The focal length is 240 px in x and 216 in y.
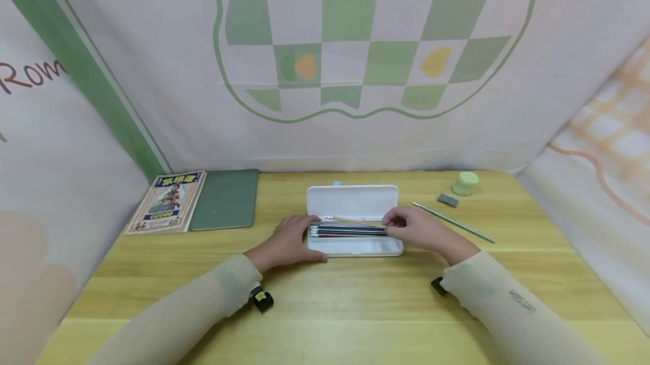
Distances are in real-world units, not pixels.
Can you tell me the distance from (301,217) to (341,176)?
21.4 cm

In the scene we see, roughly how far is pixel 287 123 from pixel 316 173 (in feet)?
0.676

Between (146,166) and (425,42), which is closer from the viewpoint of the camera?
(425,42)

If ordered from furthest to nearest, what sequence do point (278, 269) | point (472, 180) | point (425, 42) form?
point (472, 180)
point (278, 269)
point (425, 42)

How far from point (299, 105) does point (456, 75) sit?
313mm

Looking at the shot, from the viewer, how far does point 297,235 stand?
488mm

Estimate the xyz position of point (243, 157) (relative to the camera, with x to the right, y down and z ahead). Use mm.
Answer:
(-188, -74, 653)

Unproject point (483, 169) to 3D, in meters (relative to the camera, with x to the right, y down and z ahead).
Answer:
(0.465, -0.041, 0.660)

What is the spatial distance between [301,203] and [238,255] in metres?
0.248

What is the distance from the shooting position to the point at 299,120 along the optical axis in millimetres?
553

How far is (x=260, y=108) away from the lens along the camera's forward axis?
52.1 cm

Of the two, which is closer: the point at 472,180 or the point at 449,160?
the point at 472,180

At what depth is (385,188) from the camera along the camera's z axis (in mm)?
535

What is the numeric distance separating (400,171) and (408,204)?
0.458 ft

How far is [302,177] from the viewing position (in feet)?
2.296

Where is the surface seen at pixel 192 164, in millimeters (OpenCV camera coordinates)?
(-336, -55, 678)

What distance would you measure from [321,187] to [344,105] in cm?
20.5

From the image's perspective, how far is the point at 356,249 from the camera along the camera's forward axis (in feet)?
1.673

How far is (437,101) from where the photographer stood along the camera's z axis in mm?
508

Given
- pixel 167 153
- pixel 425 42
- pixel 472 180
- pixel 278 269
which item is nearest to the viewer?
pixel 425 42

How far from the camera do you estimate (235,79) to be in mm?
470

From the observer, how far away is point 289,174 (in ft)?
2.323

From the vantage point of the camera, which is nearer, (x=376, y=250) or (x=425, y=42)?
(x=425, y=42)
